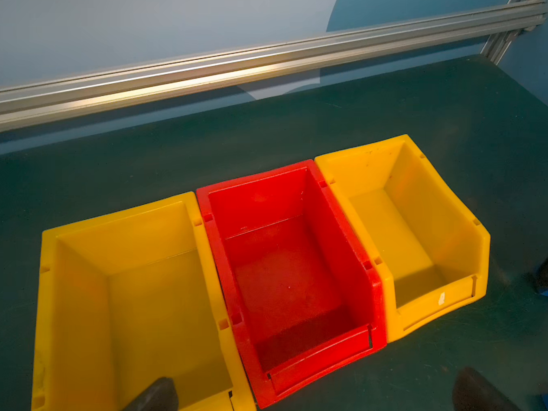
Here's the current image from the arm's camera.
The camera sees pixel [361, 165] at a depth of 301 mm.
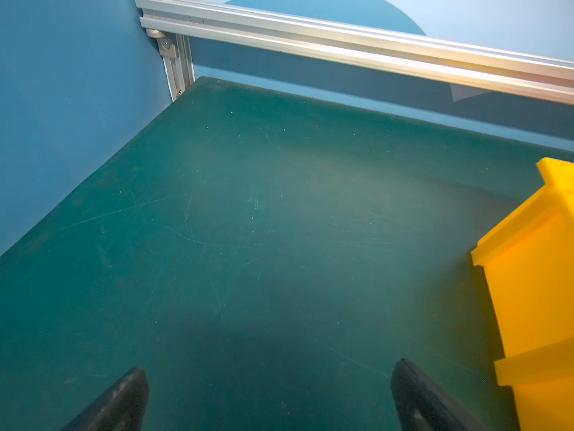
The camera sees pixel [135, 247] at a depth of 188 mm.
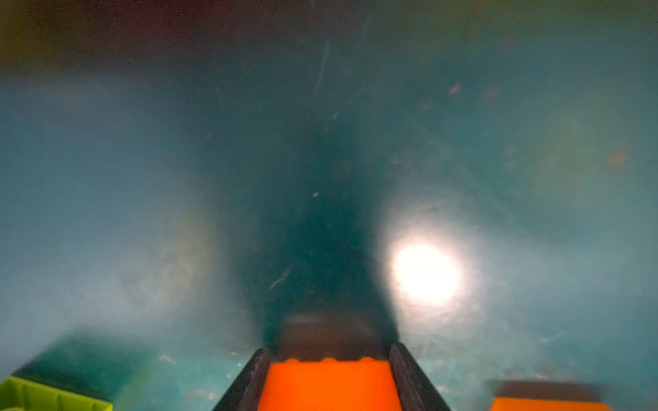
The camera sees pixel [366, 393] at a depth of 77 mm.
